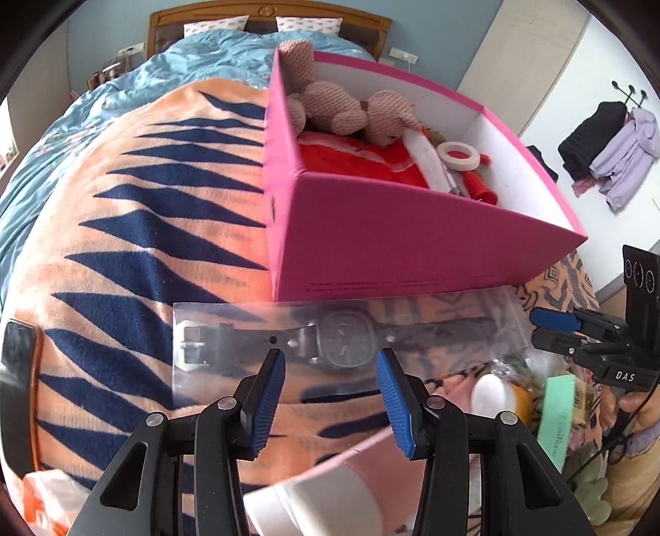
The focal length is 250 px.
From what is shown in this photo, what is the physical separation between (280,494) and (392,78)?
0.381 meters

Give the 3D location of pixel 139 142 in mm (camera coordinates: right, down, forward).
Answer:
(-236, -183, 206)

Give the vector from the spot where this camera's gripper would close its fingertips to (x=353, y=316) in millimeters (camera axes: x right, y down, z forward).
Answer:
(15, -18, 38)

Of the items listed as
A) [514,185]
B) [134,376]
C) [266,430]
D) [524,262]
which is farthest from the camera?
[514,185]

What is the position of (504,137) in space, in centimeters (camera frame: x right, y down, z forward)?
(22.9, -20.4, 23.2)

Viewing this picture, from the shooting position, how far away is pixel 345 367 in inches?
6.00

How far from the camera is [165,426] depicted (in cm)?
6.0

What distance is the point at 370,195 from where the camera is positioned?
84 mm

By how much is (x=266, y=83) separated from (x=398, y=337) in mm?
779

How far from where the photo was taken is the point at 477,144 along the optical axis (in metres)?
0.281

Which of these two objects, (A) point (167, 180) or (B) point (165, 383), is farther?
(A) point (167, 180)

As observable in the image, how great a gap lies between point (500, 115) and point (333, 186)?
219.4 centimetres

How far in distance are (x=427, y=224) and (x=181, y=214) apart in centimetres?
18.2

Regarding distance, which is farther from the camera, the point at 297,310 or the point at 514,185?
the point at 514,185

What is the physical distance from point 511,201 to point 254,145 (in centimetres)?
31.6

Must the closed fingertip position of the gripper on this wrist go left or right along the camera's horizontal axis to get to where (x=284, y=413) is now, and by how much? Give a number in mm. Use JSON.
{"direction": "left", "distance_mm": 24}

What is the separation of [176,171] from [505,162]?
1.263 feet

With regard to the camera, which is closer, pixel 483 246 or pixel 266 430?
pixel 266 430

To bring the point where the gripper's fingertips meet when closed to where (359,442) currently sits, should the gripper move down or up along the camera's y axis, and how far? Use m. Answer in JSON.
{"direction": "down", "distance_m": 0.054}

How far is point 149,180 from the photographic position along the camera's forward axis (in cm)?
18.3

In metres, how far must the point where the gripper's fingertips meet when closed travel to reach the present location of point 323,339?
0.026

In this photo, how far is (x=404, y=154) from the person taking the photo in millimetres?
234

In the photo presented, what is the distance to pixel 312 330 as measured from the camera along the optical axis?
15.8 cm

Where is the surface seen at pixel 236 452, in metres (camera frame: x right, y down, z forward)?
(-0.029, 0.049, 0.062)

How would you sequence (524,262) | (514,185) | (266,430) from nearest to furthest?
(266,430), (524,262), (514,185)

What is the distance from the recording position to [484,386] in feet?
0.446

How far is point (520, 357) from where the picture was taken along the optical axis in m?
0.172
